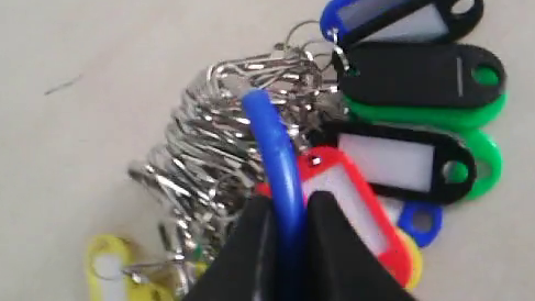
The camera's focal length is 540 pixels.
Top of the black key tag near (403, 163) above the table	18 mm
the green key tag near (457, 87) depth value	144 mm
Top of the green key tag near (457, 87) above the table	25 mm
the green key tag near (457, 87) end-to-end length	44 mm
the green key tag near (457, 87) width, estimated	22 mm
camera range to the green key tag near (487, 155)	152 mm
